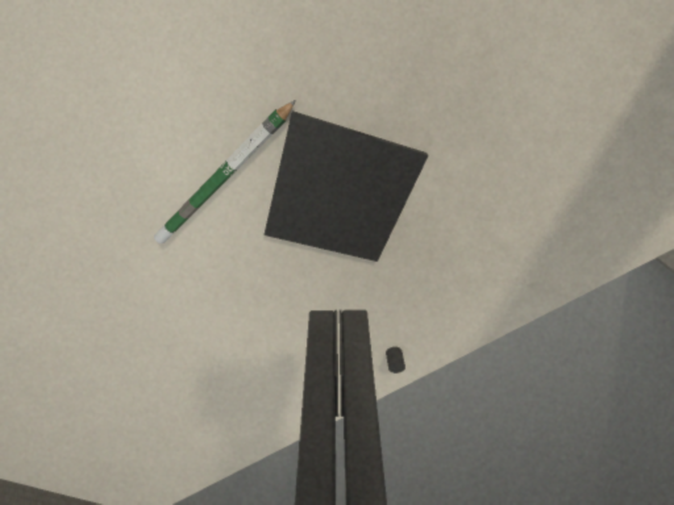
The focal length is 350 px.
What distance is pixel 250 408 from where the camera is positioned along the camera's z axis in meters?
0.368

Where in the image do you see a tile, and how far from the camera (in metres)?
(340,188), 0.214 metres

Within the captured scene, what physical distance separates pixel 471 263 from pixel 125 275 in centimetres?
25.8

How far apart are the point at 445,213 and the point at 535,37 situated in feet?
0.343

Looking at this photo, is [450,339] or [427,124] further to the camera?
[450,339]

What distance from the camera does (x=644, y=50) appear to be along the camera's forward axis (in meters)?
0.179

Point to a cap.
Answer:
(395, 359)

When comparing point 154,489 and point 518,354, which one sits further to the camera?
point 518,354

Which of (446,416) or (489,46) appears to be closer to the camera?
(489,46)

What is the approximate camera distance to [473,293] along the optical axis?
279 mm

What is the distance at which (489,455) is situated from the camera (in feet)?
7.054

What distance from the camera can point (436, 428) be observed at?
192.3 cm

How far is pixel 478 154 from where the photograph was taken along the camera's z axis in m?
0.210

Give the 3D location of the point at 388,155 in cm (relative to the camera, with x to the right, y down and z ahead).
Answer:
(3.0, -5.7, 20.3)

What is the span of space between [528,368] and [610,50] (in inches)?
68.98

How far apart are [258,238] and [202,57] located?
4.39 inches

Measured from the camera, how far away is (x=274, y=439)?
0.410 meters

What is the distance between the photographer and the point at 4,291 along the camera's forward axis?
26.1 centimetres

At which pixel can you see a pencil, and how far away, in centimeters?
[225, 171], 20.3 centimeters

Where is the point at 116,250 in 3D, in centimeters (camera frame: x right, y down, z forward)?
(-15.4, -0.1, 24.3)
